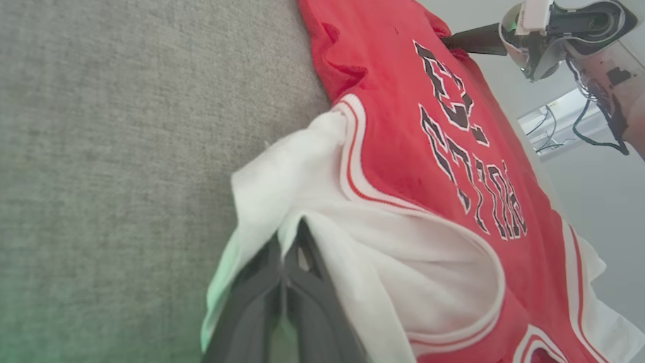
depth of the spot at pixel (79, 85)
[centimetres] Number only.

8.0

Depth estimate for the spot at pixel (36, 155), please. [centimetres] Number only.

7.0

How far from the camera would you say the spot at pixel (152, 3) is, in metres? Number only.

0.103

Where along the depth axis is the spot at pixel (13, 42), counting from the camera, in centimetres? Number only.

7.2

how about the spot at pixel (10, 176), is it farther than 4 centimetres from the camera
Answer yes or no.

Yes.

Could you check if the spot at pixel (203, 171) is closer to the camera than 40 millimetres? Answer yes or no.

No.

